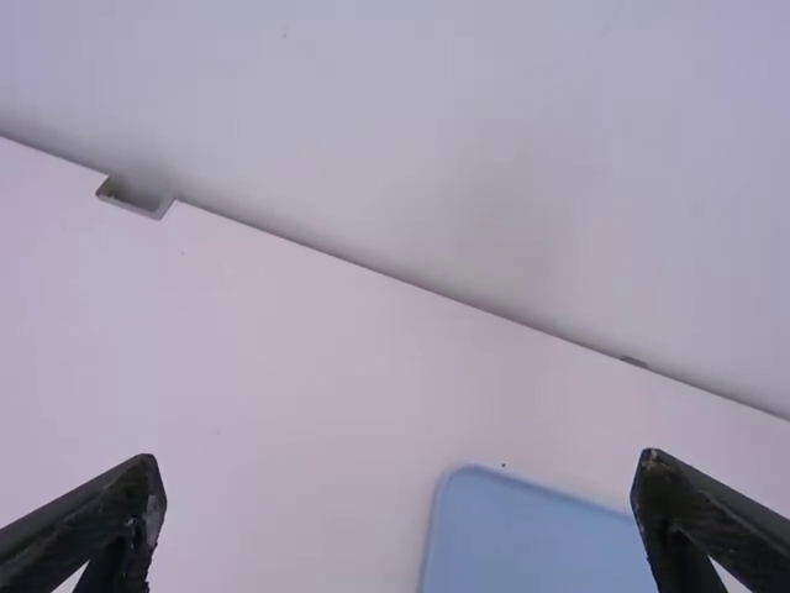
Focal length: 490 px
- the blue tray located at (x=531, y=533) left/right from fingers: right 0.11 metres
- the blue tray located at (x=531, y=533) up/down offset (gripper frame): down 0.28 metres
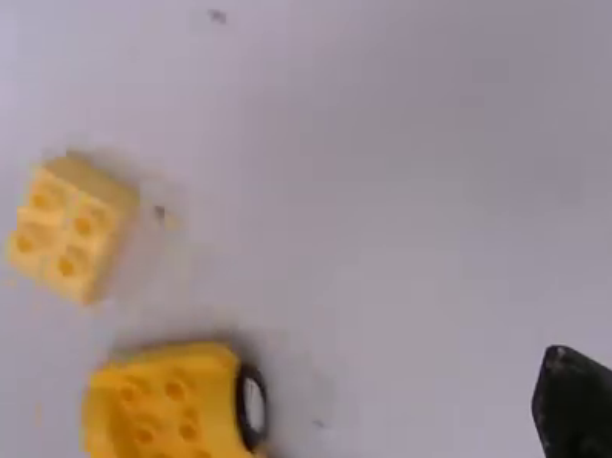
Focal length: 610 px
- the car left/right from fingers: left 0.02 metres
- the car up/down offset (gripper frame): down 0.09 metres
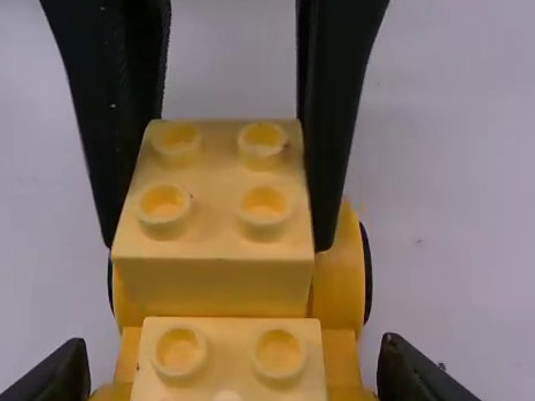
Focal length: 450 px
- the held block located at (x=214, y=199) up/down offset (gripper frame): up 0.04 metres
